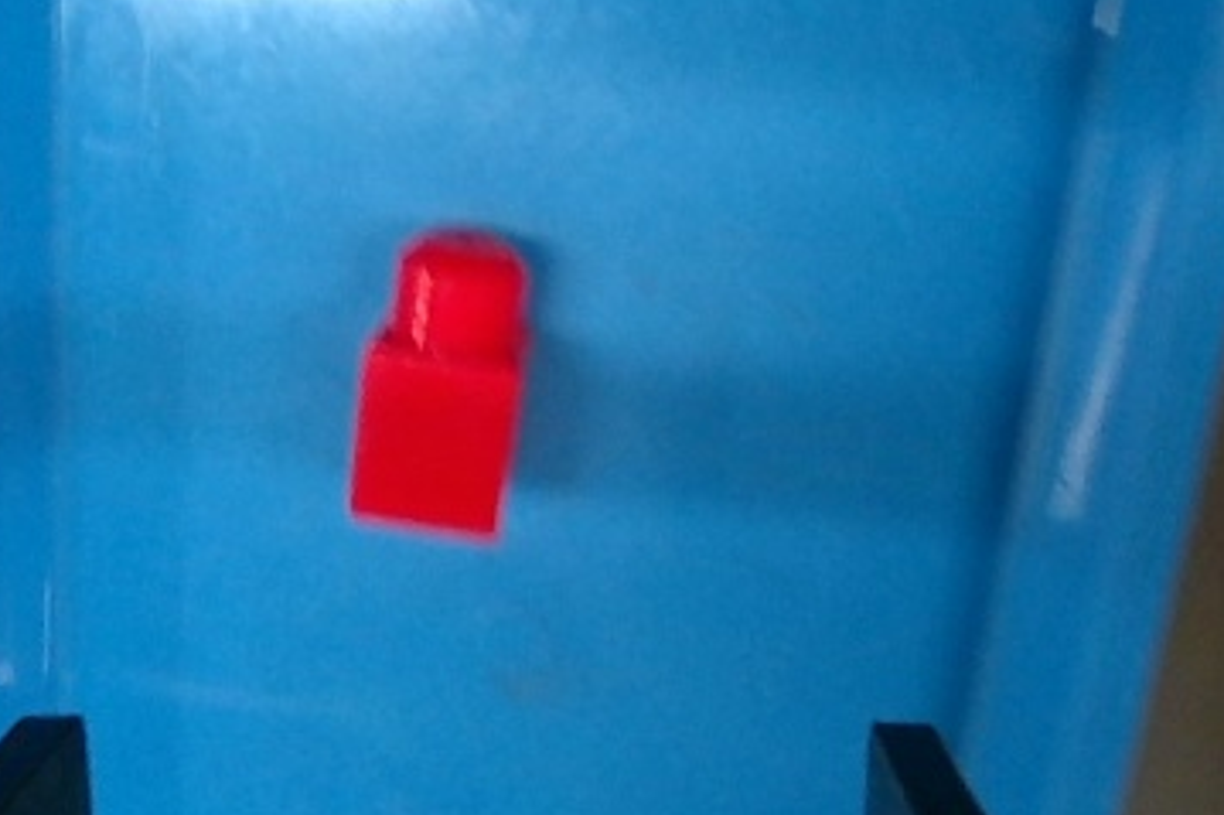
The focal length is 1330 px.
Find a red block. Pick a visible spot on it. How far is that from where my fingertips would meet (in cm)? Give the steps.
Where the fingertips would meet: pixel (476, 801), depth ~ 16.4 cm
Red block: pixel (438, 383), depth ~ 25.8 cm
Forward = object depth - fingertip depth = 25.8 - 16.4 = 9.4 cm
Right of the fingertips ~ -1.3 cm
Down from the fingertips ~ -4.6 cm
Distance = sqrt(forward**2 + right**2 + down**2) = sqrt(9.4**2 + (-1.3)**2 + (-4.6)**2) = 10.5 cm
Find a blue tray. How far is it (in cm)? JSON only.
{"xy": [1096, 322], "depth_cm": 26.8}
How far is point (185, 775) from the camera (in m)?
0.320
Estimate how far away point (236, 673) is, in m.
0.312
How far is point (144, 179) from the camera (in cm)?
28.2
